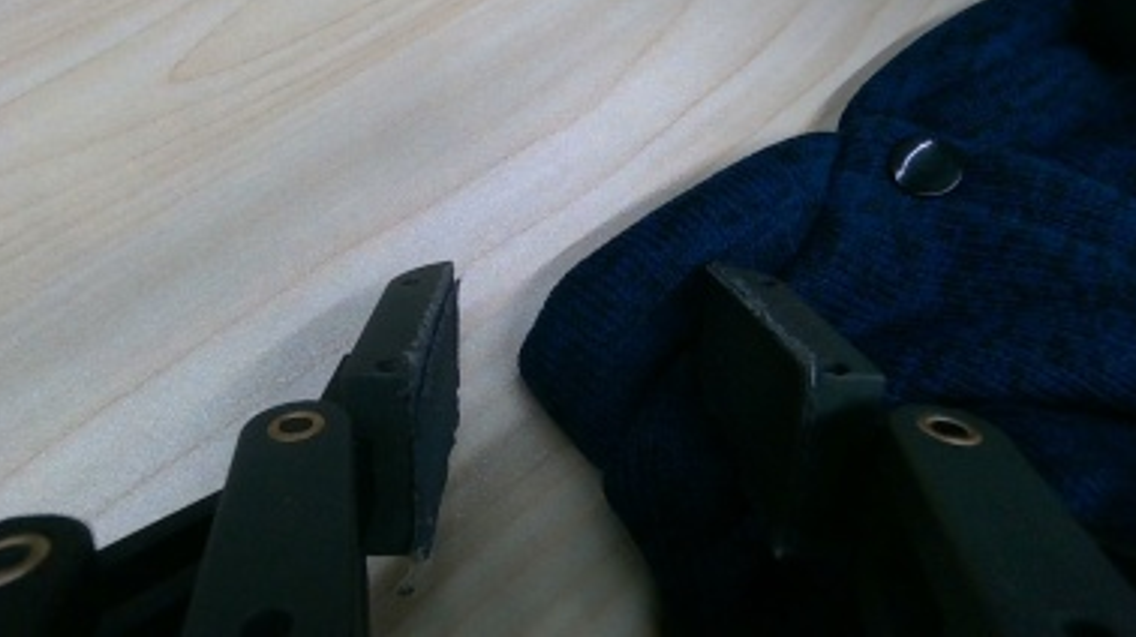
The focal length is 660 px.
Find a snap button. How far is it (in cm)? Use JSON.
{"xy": [927, 163], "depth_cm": 10.2}
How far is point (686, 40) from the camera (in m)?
0.149
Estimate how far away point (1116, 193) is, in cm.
9.5
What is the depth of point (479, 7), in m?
0.145
